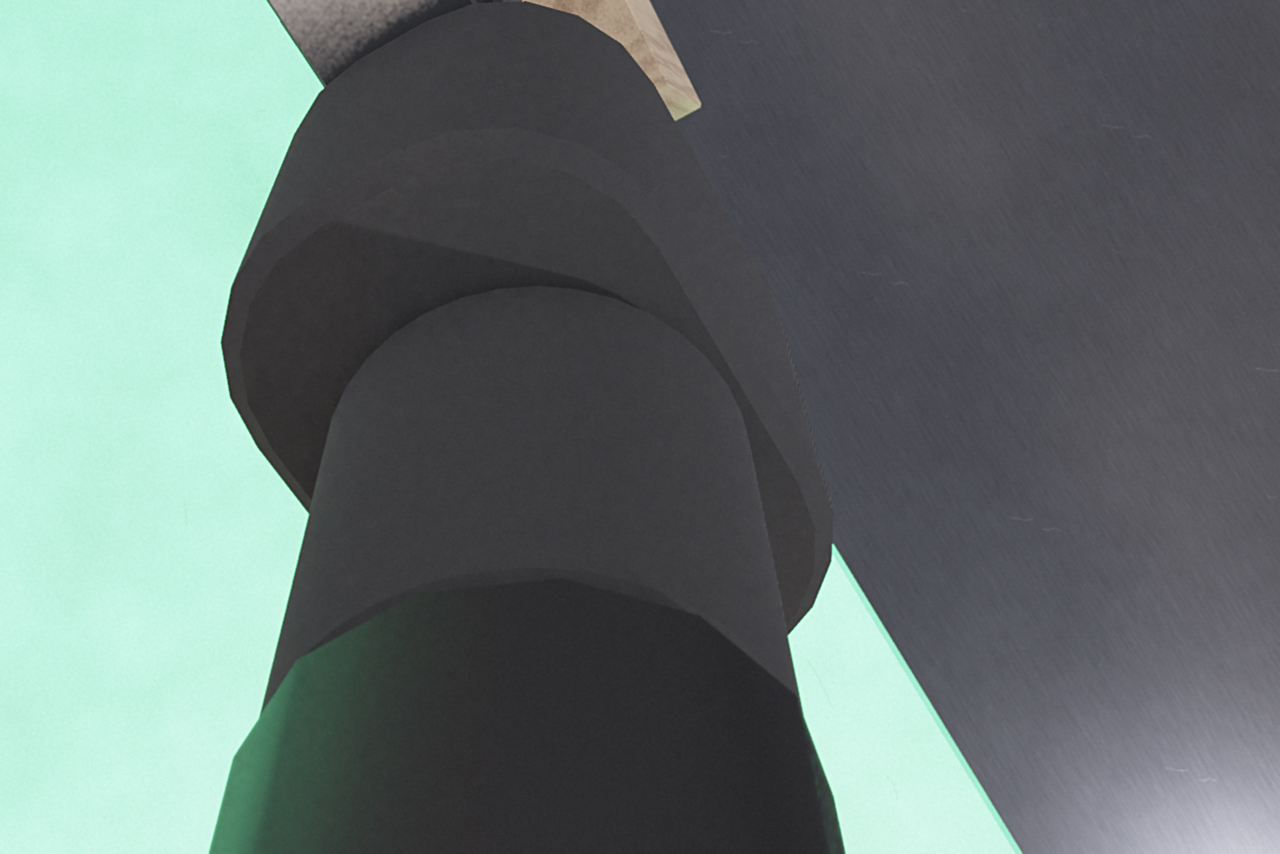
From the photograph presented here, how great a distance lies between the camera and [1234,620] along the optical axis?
1378 millimetres

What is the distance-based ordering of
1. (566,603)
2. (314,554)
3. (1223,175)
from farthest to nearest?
(1223,175) > (314,554) > (566,603)

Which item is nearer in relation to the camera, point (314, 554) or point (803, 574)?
point (314, 554)

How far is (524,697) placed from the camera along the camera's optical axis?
112mm

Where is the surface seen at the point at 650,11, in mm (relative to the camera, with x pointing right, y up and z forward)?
(2, 81, 330)

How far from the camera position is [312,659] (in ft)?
0.411

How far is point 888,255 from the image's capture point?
1.398 meters

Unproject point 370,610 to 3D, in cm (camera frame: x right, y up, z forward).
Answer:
(-2.0, -1.4, 12.8)

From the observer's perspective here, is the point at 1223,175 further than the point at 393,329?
Yes

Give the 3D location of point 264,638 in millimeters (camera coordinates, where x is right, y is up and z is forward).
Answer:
(-122, -69, 551)

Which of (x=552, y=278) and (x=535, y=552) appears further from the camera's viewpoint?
(x=552, y=278)

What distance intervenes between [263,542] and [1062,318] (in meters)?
0.972

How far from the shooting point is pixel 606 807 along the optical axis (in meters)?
0.104

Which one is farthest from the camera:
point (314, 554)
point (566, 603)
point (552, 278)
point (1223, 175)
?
point (1223, 175)

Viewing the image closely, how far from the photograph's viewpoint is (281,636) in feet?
0.466

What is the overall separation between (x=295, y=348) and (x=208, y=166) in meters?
0.405

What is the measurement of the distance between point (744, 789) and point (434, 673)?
2.2 cm

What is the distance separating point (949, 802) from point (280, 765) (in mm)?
459

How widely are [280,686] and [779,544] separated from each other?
78mm

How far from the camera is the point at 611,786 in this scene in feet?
0.347

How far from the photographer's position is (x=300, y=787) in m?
0.112

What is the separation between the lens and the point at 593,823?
102mm

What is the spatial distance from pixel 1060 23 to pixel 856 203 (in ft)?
0.749
